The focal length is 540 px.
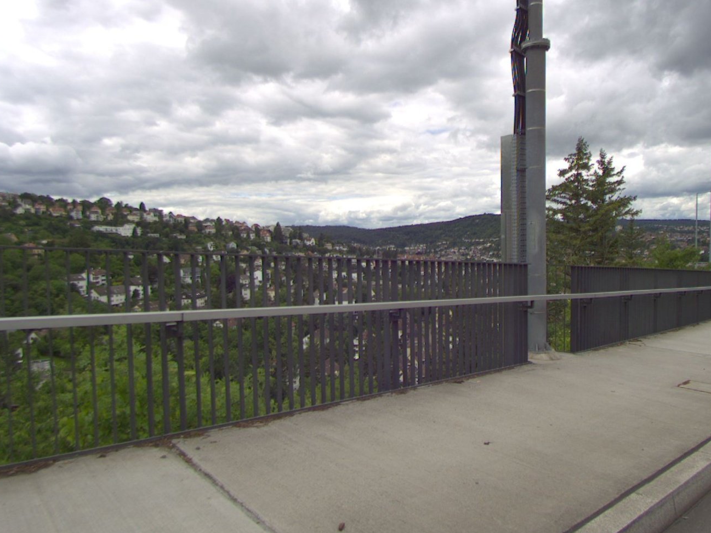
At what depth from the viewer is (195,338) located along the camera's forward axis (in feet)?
13.6

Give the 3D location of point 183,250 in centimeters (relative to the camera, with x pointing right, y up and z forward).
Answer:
(-123, 11, 394)

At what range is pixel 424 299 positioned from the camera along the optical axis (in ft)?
17.9

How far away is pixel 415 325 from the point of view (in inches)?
220

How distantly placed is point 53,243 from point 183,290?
0.89 m

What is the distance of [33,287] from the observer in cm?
332

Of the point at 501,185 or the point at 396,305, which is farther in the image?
the point at 501,185

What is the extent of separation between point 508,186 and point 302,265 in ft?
14.2

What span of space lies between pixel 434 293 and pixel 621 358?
141 inches

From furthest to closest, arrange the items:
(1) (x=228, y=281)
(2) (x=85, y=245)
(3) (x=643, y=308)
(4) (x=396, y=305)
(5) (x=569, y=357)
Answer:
(3) (x=643, y=308) > (5) (x=569, y=357) > (4) (x=396, y=305) > (1) (x=228, y=281) > (2) (x=85, y=245)

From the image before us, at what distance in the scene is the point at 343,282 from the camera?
4.98 metres

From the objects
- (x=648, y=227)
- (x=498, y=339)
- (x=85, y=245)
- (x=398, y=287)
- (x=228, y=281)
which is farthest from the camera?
(x=648, y=227)

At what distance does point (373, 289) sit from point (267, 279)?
45.7 inches

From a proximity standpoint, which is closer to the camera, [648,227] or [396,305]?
[396,305]

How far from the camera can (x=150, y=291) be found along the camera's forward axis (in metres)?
3.82

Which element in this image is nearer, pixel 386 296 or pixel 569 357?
pixel 386 296

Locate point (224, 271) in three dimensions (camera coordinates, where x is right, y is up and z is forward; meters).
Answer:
(-1.00, -0.04, 4.22)

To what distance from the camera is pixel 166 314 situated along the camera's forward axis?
3764 mm

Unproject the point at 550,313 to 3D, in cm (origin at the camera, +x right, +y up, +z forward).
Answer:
(297, -69, 818)

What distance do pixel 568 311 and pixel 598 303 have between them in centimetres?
96

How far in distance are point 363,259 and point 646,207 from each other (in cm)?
3215

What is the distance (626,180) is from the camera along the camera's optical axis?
123 feet

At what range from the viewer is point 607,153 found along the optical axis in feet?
124
